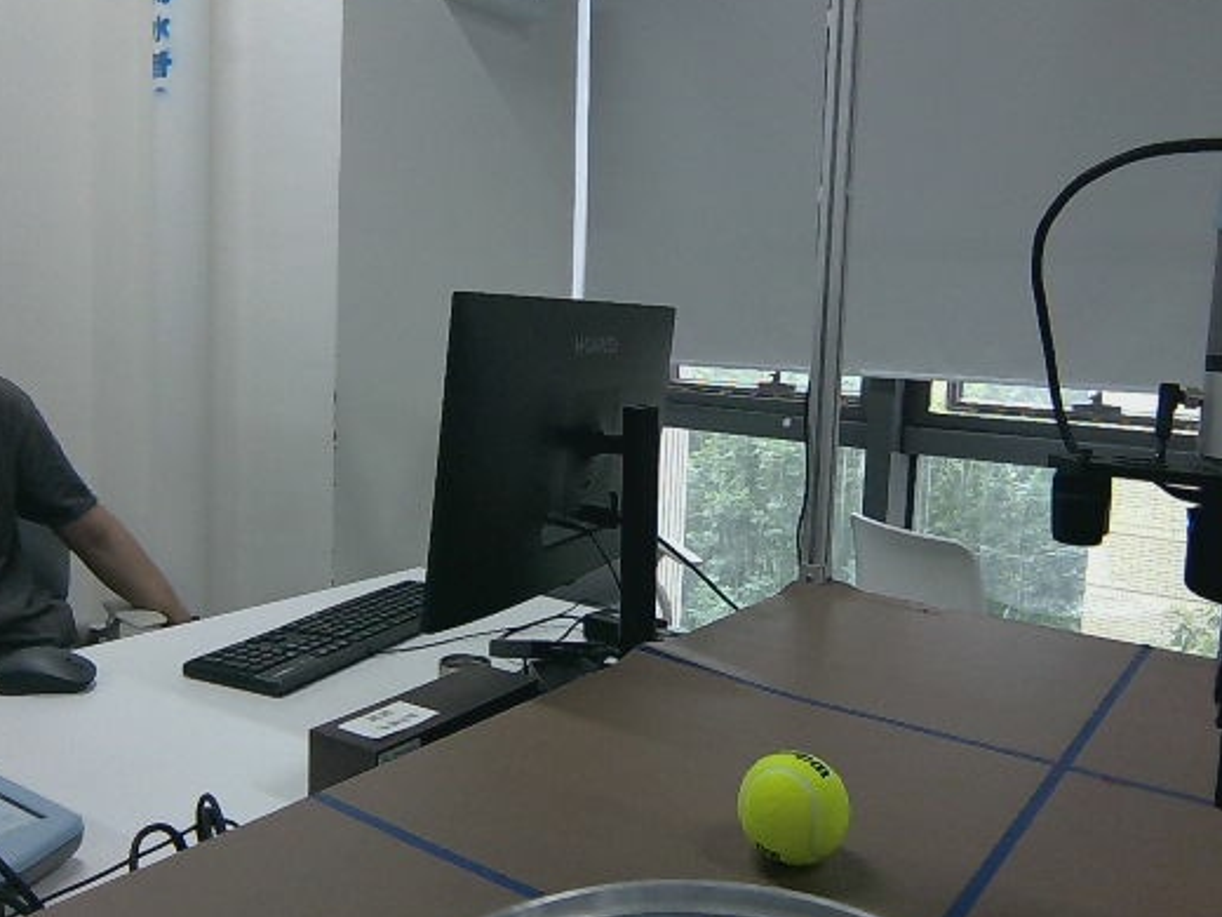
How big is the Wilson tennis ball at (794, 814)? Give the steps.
Actual size ≈ 6.4 cm
Endpoints: (794, 753), (794, 864)
Size in the image = 864 - 753 = 111 px
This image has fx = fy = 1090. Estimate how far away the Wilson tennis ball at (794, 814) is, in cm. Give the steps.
Distance = focal length × actual size / size in the image = 1090 × 6.4 / 111 = 62.8 cm
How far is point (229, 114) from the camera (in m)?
2.44
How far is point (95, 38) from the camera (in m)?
2.47
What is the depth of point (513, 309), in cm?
104.0
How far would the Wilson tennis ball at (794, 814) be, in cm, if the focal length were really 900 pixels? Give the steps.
Distance = focal length × actual size / size in the image = 900 × 6.4 / 111 = 51.9 cm
